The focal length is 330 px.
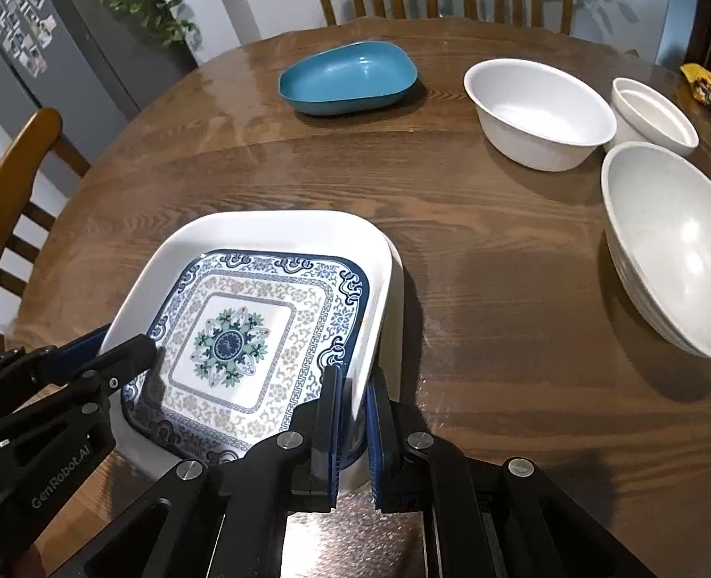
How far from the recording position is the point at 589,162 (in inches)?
7.78

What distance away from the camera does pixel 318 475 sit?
0.068 metres

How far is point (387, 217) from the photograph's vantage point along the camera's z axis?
20.1 cm

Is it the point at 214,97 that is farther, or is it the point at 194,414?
the point at 214,97

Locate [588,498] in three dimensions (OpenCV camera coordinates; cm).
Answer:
(11.7, 10.4, 10.7)

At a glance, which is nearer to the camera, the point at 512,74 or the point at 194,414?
the point at 194,414

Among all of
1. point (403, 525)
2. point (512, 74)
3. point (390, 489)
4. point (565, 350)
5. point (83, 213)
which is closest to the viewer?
point (390, 489)

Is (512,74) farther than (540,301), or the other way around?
(512,74)

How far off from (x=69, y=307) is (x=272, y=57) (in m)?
0.405

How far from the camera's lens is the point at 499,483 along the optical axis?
6.3cm

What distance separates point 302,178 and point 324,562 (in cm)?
24.3

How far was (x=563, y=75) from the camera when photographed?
18.3cm

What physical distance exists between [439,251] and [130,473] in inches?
9.37

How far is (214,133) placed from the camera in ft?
0.959

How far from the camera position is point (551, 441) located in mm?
126

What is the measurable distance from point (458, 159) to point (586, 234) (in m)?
0.104

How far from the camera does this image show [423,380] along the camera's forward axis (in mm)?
153

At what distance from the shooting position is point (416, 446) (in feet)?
0.245

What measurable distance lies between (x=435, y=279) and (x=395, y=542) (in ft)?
0.452

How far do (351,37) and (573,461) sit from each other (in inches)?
20.07

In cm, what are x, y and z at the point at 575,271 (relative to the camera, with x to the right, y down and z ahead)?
(13.0, -1.0, 16.3)

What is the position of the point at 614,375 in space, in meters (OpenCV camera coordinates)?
(0.140, 0.046, 0.132)

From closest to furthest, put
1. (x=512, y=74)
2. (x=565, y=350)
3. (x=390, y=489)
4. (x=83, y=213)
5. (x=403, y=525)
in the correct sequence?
(x=390, y=489) → (x=403, y=525) → (x=565, y=350) → (x=512, y=74) → (x=83, y=213)
